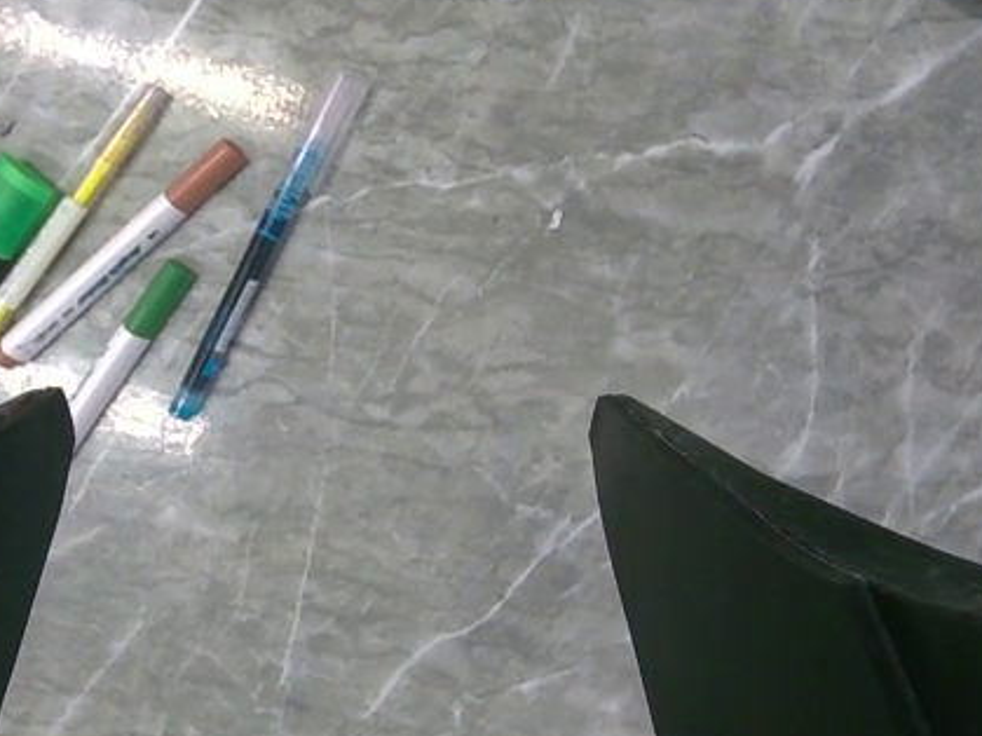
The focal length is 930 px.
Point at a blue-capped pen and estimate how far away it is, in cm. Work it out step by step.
Pixel: (343, 104)
Edge pixels: (178, 415), (357, 75)
Size in the image = √((357 - 178)² + (415 - 75)²) = 384 px
Physical size ≈ 14.2 cm
Distance from the camera = focal length × physical size / size in the image = 930 × 14.2 / 384 = 34.4 cm
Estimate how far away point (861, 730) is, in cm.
6.8
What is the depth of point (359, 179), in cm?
34.1
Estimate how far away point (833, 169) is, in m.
0.32
